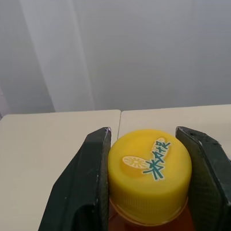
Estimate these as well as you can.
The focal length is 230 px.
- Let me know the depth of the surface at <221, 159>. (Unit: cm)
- About 7.0 cm
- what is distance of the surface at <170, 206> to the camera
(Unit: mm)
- About 72 mm
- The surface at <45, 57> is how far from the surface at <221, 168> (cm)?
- About 79.2 cm
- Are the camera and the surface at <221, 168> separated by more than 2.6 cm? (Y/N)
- Y
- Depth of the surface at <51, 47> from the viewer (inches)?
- About 31.8 in
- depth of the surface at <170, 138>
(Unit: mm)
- About 88 mm
